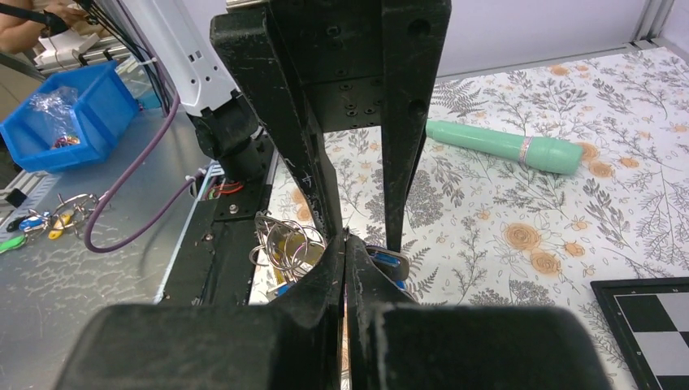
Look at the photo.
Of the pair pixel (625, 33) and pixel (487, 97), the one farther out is pixel (625, 33).
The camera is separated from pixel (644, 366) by 11.5 inches.
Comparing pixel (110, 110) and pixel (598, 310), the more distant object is pixel (110, 110).
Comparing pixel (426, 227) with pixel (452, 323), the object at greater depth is pixel (426, 227).
